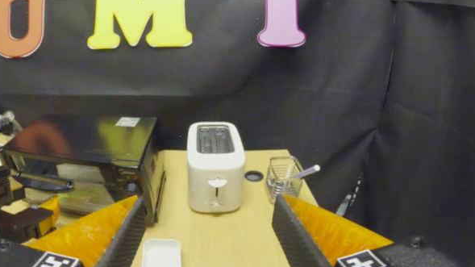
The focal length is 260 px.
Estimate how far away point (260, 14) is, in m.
0.75
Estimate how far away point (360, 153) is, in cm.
88.1
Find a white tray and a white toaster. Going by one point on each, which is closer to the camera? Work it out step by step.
White tray: at (161, 250), depth ≈ 42.3 cm
White toaster: at (215, 152), depth ≈ 53.9 cm
Compare the depths: 42.3 < 53.9
Closer: white tray
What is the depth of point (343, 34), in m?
0.76
